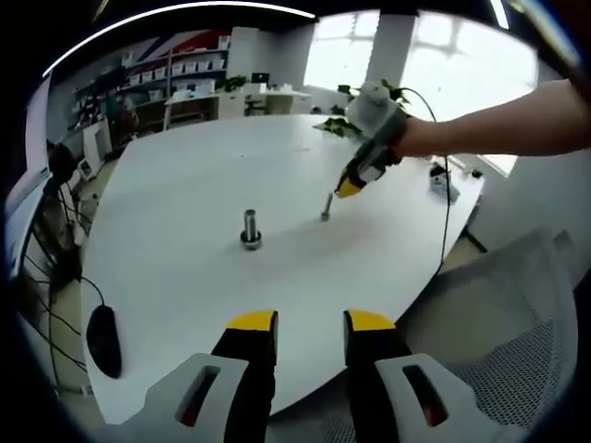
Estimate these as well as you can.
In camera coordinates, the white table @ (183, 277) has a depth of 0.26 m.
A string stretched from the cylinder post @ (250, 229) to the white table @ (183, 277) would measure 0.13 m.
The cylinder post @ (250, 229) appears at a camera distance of 0.30 m.
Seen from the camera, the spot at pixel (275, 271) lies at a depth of 0.29 m.
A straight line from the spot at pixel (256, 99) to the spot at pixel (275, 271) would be 4.52 m long.
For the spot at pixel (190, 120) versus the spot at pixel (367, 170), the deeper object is the spot at pixel (190, 120).
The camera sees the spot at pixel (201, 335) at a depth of 0.20 m.
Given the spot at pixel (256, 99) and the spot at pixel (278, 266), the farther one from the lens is the spot at pixel (256, 99).
